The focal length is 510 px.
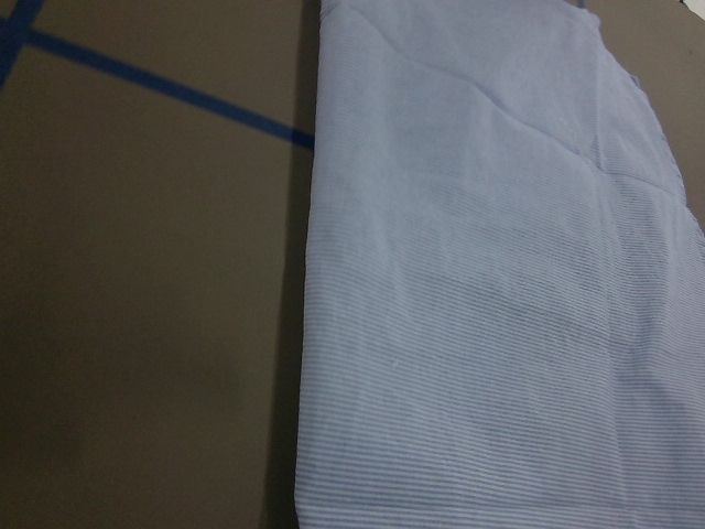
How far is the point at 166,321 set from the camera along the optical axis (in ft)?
0.74

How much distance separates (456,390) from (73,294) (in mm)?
182

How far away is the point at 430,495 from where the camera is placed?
23.3cm

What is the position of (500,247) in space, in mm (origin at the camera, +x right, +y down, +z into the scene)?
(88, -12, 305)

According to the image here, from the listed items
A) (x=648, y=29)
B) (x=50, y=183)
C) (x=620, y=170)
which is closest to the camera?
(x=50, y=183)

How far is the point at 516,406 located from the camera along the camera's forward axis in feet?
0.90

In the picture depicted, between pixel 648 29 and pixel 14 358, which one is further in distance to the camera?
pixel 648 29

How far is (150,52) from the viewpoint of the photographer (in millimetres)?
262

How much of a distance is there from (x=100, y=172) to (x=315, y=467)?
16.2 centimetres

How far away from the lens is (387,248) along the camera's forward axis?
0.27 m

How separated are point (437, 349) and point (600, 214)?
0.19 meters

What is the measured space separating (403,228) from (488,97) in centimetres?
14.4

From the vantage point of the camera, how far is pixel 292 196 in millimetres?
271

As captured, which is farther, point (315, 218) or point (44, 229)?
point (315, 218)

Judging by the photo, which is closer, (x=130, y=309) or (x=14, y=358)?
(x=14, y=358)

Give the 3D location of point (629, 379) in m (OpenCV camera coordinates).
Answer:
(0.175, 0.071, 0.324)

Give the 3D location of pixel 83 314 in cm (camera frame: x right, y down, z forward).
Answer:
(-11.1, 1.9, 21.1)

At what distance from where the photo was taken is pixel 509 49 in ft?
1.26

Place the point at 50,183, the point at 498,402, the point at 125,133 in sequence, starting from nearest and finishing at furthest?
the point at 50,183, the point at 125,133, the point at 498,402

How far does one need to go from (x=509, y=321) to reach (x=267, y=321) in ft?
0.45

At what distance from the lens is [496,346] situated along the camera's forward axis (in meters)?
0.28

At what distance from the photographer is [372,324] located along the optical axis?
0.25 m

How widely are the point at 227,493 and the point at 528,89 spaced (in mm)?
334
